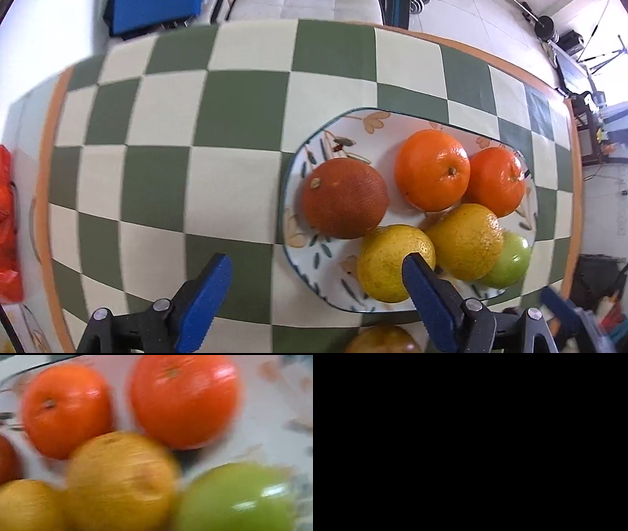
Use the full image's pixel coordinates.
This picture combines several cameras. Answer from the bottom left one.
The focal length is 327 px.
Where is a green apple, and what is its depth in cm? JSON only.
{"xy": [236, 516], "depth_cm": 14.1}
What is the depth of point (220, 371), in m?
0.157
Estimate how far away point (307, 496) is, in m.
0.173
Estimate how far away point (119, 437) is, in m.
0.160
